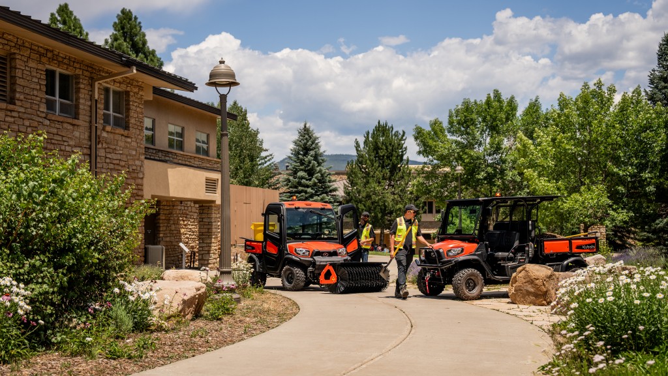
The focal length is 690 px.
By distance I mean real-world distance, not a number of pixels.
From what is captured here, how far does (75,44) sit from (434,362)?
1271 centimetres

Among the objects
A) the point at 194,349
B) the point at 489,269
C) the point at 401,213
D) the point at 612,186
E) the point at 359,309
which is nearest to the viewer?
the point at 194,349

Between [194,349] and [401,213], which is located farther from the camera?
[401,213]

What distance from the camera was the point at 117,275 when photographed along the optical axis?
951 cm

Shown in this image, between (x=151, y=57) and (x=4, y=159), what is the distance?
31304 mm

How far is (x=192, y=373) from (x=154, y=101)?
18.9 metres

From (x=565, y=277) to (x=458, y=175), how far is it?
124 ft

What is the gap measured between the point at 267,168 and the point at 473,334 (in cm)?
4584

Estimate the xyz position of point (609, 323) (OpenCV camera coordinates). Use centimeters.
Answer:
(268, 131, 672)

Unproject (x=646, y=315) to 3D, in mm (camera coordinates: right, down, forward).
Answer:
(2975, 1213, 6578)

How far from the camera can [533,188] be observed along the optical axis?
3616 cm

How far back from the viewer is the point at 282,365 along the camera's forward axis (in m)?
7.29

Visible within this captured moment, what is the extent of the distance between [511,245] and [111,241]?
9202 millimetres

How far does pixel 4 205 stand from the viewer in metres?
7.66

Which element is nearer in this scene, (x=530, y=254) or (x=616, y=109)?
(x=530, y=254)

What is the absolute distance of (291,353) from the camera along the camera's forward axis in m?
7.97

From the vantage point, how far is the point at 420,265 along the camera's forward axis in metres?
14.8

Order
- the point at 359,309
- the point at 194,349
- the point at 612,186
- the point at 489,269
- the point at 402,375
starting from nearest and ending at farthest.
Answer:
the point at 402,375
the point at 194,349
the point at 359,309
the point at 489,269
the point at 612,186

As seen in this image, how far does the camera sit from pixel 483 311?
39.7ft

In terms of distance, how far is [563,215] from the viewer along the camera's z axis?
117 ft

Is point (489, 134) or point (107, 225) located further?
point (489, 134)

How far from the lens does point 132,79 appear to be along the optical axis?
19984 millimetres

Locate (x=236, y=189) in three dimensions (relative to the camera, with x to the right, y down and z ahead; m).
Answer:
(-4.26, 0.07, 30.20)
